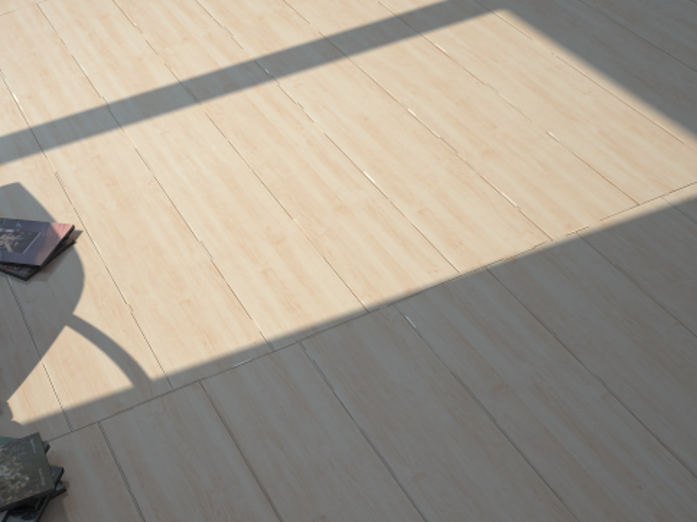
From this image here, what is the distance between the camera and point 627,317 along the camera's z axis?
2916 millimetres

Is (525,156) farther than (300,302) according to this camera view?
Yes

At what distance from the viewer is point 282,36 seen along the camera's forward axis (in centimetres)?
427

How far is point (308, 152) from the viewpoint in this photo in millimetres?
3667

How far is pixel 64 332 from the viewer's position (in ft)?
10.3

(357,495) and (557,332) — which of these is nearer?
(357,495)

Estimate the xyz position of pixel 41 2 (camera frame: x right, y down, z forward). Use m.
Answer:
(-1.16, -0.98, 4.79)

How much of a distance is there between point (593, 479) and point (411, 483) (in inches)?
14.0

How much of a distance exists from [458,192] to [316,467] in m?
1.02

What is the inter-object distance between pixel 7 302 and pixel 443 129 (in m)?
1.31

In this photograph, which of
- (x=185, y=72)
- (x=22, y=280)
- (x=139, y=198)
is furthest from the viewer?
(x=185, y=72)

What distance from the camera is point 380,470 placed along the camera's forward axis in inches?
104

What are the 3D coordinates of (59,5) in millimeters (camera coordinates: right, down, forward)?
(-1077, -956, 4743)

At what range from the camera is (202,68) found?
4.17m

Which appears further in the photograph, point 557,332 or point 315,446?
point 557,332

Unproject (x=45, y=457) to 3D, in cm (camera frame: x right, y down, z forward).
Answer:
(-65, 42, 270)

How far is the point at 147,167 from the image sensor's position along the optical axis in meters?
3.72

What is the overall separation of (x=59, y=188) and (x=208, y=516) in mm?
1444

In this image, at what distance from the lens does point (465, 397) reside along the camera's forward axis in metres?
2.78

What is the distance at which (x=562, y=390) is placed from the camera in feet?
9.04

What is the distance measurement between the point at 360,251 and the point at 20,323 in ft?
2.89

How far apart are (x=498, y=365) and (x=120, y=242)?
1.15 metres

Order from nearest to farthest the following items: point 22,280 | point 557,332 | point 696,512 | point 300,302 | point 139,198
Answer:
point 696,512 < point 557,332 < point 300,302 < point 22,280 < point 139,198
